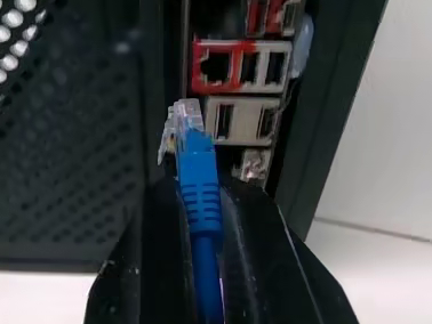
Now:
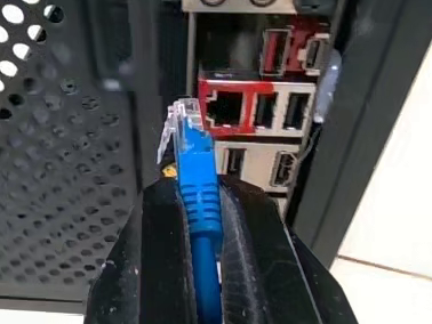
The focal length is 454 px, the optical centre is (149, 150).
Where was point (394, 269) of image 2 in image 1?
[370, 225]
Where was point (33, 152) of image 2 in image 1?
[52, 112]
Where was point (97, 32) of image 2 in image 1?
[110, 0]
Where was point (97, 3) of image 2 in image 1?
out of view
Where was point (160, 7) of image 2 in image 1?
out of view
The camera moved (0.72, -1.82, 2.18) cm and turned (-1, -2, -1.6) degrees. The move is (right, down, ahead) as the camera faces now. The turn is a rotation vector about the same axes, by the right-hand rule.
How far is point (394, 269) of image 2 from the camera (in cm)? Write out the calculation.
In image 1: (370, 225)
Lens distortion: small
Without the rotation = (370, 225) rotated by (1, 2, 1.6) degrees = (387, 225)
Shift in y = 225 − 269 = -44 px
Pixels from centre = 225 − 150 = 75 px
Depth = (focal length × move down − pixels from centre × move ahead) / shift = (454 × (-1.82) − 75 × 2.18) / (-44) = (-826.28 − 163.5) / (-44) = -989.78 / (-44) = 22.5 cm
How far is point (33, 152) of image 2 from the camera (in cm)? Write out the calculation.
In image 1: (52, 112)
Lens distortion: small
Without the rotation = (52, 112) rotated by (1, 2, 1.6) degrees = (70, 102)
Shift in y = 102 − 152 = -50 px
Pixels from centre = 102 − 150 = -48 px
Depth = (focal length × move down − pixels from centre × move ahead) / shift = (454 × (-1.82) − (-48) × 2.18) / (-50) = (-826.28 − (-104.64)) / (-50) = -721.64 / (-50) = 14.4 cm
